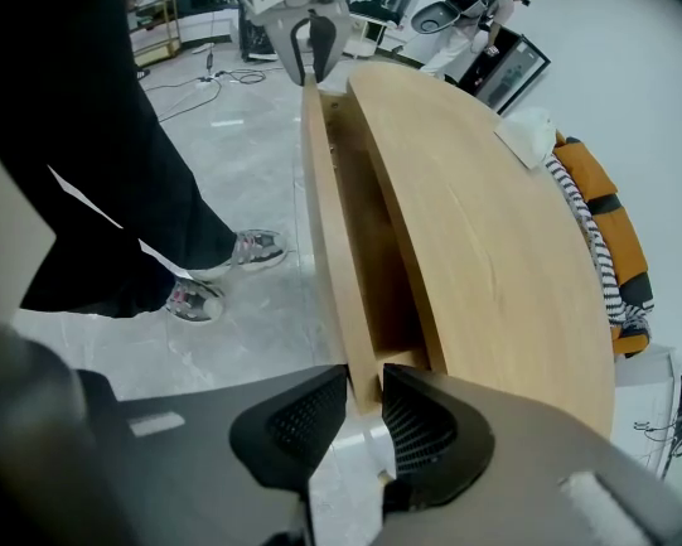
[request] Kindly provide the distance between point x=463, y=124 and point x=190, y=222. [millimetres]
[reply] ~478 millimeters
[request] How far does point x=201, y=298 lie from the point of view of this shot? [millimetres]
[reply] ~429 millimeters
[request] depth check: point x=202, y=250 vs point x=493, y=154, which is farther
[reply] Point x=202, y=250
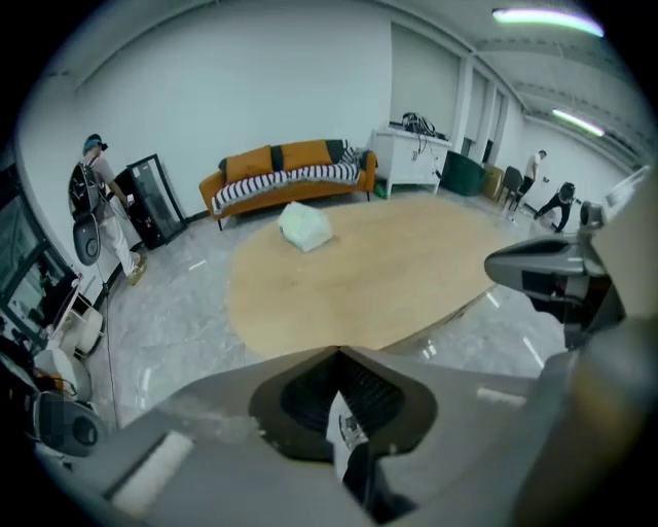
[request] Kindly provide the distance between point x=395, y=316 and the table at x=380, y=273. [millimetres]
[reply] ~104 millimeters
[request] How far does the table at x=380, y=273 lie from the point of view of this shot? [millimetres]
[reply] ~333 millimeters
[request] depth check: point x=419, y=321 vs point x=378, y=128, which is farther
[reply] Point x=378, y=128
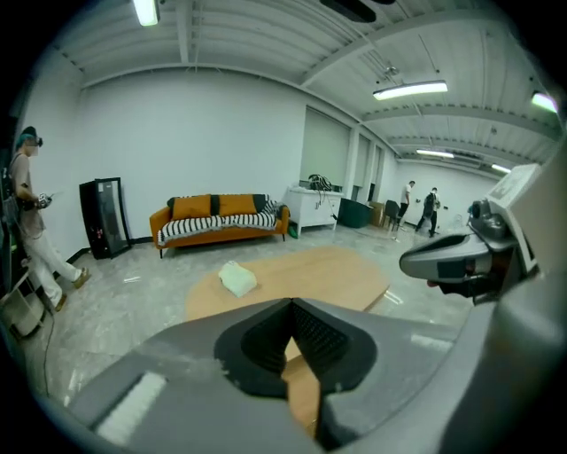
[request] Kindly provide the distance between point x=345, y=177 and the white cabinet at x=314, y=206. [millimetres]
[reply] ~1650 millimeters
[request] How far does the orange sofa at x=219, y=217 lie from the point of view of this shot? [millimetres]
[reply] ~1590 millimeters
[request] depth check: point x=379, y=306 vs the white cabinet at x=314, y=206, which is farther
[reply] The white cabinet at x=314, y=206
